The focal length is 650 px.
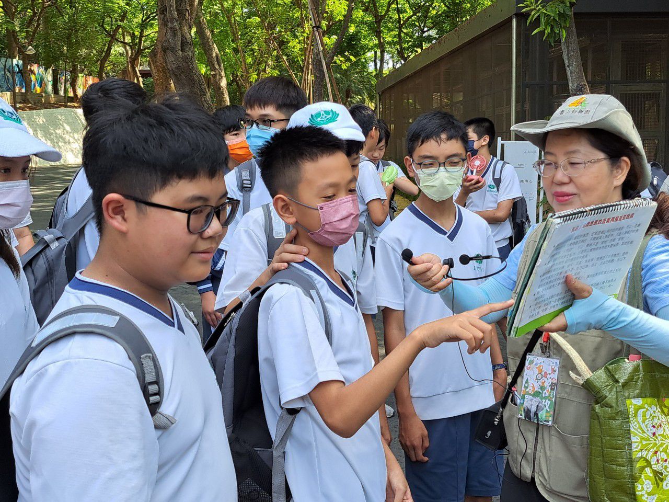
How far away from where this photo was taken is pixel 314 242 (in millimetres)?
2174

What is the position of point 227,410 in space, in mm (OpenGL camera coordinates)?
(-309, -459, -1872)

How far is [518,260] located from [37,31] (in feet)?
108

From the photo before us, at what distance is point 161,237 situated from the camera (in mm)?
1412

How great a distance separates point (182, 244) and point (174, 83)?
30.4ft

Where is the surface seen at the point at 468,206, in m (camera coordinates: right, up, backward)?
(1.13, 0.37, -5.50)

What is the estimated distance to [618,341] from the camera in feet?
6.14

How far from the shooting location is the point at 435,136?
3.26 metres

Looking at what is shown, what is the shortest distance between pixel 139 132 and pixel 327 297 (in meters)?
0.80

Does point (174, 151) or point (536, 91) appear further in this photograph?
point (536, 91)

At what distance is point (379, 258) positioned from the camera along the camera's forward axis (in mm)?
2842

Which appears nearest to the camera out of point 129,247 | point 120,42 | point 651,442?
point 129,247

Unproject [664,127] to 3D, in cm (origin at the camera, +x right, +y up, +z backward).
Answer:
(623, 233, -1227)

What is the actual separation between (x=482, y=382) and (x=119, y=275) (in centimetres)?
184

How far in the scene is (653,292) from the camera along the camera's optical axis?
5.90 ft

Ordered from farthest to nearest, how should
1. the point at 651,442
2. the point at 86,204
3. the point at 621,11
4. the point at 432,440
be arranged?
the point at 621,11 → the point at 86,204 → the point at 432,440 → the point at 651,442

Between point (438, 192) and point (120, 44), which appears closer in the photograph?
point (438, 192)

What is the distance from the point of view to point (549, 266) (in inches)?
59.3

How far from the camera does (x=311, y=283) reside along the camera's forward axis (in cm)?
193

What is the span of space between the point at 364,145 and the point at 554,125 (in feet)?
12.6

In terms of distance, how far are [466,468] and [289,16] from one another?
1583cm

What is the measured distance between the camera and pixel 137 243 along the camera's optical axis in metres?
1.41

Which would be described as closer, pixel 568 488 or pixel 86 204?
pixel 568 488
